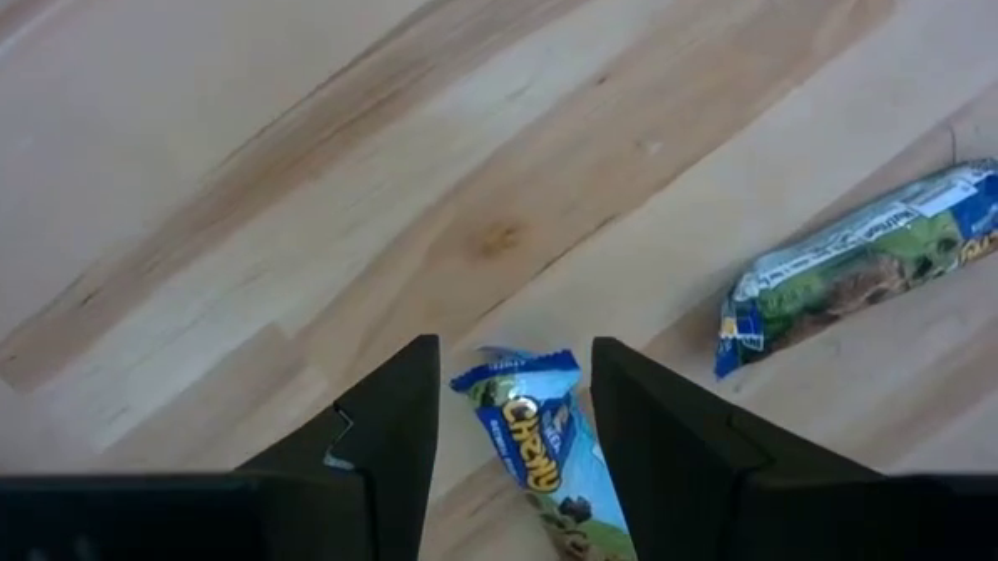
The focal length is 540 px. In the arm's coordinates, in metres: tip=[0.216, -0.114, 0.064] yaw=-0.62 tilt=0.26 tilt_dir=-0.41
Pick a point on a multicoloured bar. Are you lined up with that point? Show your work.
Multicoloured bar: at (858, 267)
Where the gripper would land: (447, 268)
Gap right in the picture ≈ 0.127 m
Gap up in the picture ≈ 0.000 m
Picture right, in the arm's axes = (cos(yaw), sin(yaw)) = (cos(-0.62), sin(-0.62)) = (0.814, -0.581)
Picture up, in the arm's axes = (-sin(yaw), cos(yaw)) = (0.581, 0.814)
Move = gap right · picture right + gap up · picture up = 0.127 · (0.814, -0.581) + 0.000 · (0.581, 0.814) = (0.103, -0.074) m
Target = tip + move = (0.216, -0.114) + (0.103, -0.074) = (0.319, -0.188) m
Length of the move = √(0.103² + (-0.074)²) = 0.127 m
Lined up (within 0.02 m)? 0.127 ≥ 0.02, so no
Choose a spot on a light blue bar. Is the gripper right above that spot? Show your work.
Light blue bar: at (540, 454)
Where the gripper would land: (447, 268)
Gap right in the picture ≈ 0.023 m
Gap up in the picture ≈ -0.054 m
Picture right, in the arm's axes = (cos(yaw), sin(yaw)) = (cos(-0.62), sin(-0.62)) = (0.814, -0.581)
Picture up, in the arm's axes = (-sin(yaw), cos(yaw)) = (0.581, 0.814)
Move = gap right · picture right + gap up · picture up = 0.023 · (0.814, -0.581) + (-0.054) · (0.581, 0.814) = (-0.013, -0.057) m
Target = tip + move = (0.216, -0.114) + (-0.013, -0.057) = (0.203, -0.171) m
Length of the move = √((-0.013)² + (-0.057)²) = 0.058 m
Lined up (within 0.02 m)? 0.058 ≥ 0.02, so no
